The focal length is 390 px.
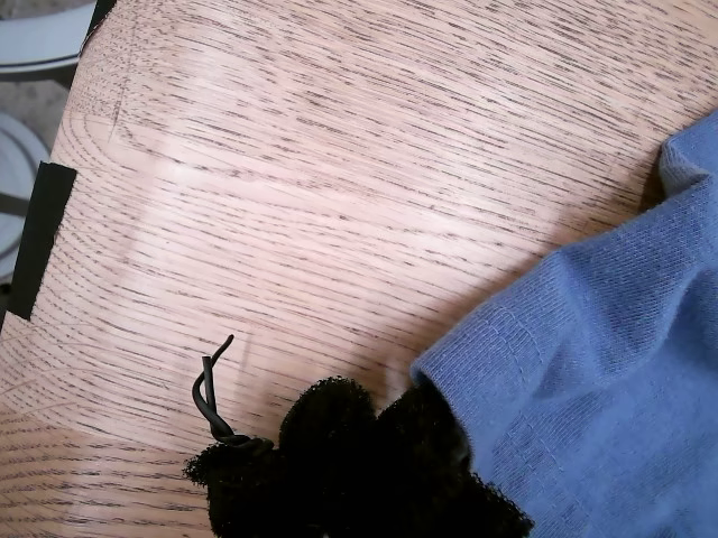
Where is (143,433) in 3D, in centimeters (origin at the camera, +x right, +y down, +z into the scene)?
(-4.6, 3.6, 8.3)

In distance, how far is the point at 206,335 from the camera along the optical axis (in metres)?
0.08

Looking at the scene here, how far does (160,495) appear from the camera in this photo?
8.4 cm

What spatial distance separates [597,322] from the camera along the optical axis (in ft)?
0.27

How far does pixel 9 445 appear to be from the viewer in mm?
80

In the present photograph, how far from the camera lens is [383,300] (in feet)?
0.29

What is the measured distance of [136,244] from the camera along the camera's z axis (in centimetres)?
8.2

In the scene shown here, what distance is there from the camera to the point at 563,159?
0.313 feet

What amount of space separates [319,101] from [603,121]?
7.0 cm

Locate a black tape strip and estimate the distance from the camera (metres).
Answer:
[40,234], 0.081 metres

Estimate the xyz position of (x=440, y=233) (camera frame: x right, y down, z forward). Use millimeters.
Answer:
(19, -7, 91)

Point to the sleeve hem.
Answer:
(583, 382)

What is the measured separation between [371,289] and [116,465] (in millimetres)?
66

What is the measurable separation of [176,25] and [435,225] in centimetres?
7.0

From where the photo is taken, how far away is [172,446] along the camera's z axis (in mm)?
84

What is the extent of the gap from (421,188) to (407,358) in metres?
0.04
